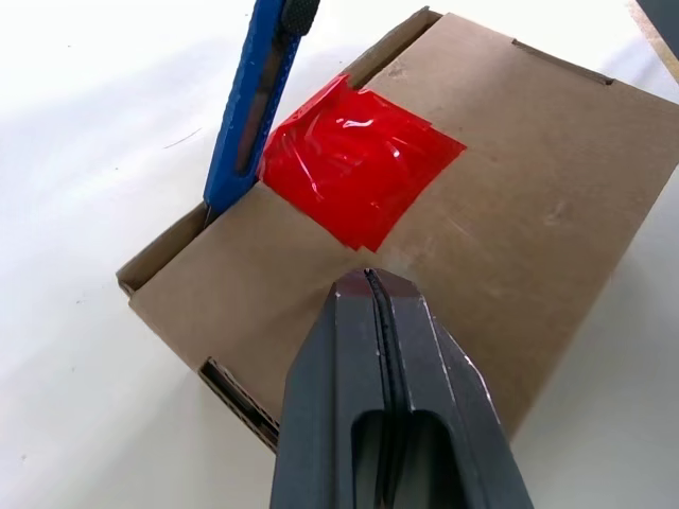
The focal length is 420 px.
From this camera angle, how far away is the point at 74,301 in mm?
165

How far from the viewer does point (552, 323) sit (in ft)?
0.314

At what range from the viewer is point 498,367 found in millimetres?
92

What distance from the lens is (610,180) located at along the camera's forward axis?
11.5 centimetres

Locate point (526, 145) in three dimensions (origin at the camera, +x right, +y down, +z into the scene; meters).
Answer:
(0.057, -0.033, 0.123)

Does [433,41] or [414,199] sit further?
[433,41]

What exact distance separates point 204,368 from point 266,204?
0.046 m

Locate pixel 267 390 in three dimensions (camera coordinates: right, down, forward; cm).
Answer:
(-1.5, 2.9, 9.1)

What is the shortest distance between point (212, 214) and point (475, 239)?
2.78 inches

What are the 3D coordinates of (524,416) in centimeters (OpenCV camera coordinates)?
(4.1, 3.4, 8.9)

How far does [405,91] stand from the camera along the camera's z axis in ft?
0.451

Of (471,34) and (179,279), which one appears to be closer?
(179,279)

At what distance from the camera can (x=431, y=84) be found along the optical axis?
0.139 m

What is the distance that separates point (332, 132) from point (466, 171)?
41mm

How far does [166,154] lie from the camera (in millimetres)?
203

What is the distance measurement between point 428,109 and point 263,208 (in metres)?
0.062

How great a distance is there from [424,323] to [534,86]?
105 millimetres

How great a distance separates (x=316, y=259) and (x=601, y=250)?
72 mm

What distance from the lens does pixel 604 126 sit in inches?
4.92

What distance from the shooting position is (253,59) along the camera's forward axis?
10.3 cm

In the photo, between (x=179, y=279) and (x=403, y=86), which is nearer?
(x=179, y=279)
